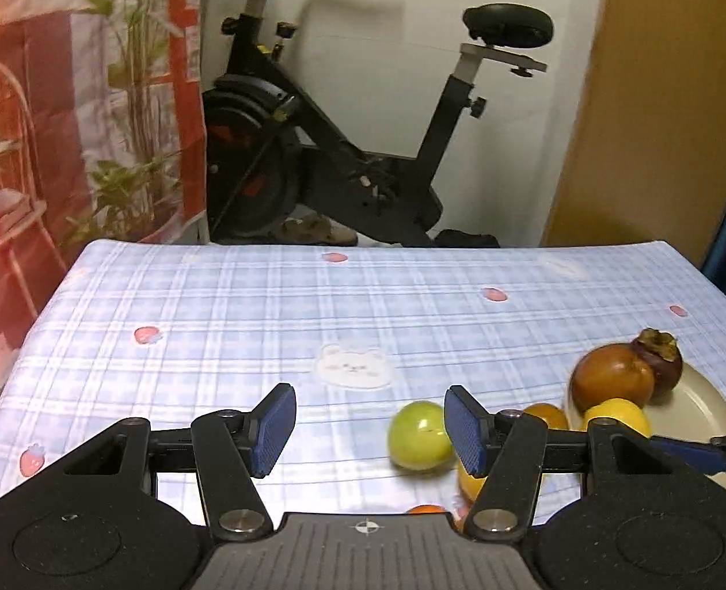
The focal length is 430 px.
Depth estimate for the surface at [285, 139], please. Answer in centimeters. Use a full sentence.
From the viewpoint of this photo, the surface at [285, 139] is 107.1 cm away.

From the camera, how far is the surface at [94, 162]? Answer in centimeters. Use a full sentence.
The depth of the surface at [94, 162] is 72.5 cm.

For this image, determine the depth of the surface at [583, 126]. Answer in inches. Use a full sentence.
The depth of the surface at [583, 126] is 22.4 in.

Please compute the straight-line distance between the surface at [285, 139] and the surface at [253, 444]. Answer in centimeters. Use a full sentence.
A straight line from the surface at [285, 139] to the surface at [253, 444] would be 108.7 cm long.

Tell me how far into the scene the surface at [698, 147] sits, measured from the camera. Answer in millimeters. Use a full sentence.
Measured from the camera, the surface at [698, 147] is 504 mm away.

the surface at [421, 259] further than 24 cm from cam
yes

